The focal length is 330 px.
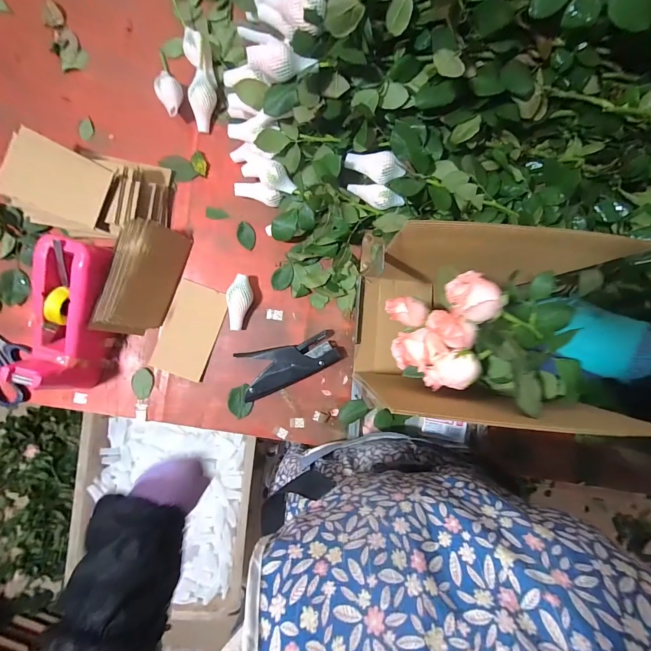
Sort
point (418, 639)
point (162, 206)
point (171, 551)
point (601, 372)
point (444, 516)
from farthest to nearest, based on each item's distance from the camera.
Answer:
point (162, 206) → point (171, 551) → point (601, 372) → point (444, 516) → point (418, 639)

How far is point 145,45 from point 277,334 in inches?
19.28

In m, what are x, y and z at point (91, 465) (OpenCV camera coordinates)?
(-0.654, 0.391, 0.929)

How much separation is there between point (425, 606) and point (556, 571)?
0.266 ft

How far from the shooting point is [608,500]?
4.126ft

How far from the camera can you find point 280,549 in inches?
8.47

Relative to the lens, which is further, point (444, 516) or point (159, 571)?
point (159, 571)

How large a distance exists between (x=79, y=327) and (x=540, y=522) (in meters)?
0.528

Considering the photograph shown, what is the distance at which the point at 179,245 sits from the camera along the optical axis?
1.605 ft

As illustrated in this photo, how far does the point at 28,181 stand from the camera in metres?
0.431

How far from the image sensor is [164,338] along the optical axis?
503 millimetres

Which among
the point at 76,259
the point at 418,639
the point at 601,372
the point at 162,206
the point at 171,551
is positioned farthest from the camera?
the point at 162,206

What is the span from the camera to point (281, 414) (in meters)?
0.510

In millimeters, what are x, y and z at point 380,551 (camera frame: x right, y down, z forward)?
(35, 142, 208)

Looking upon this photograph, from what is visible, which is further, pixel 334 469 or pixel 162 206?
pixel 162 206

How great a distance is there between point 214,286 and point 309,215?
7.02 inches

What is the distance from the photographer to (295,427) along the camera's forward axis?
508 millimetres

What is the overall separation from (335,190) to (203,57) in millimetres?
279

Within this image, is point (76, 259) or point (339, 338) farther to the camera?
point (339, 338)

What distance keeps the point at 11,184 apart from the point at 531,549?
25.83 inches

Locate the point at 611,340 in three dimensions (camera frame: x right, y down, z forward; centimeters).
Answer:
(25.3, 1.4, 29.3)

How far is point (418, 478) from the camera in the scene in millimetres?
290

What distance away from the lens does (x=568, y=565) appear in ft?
0.650
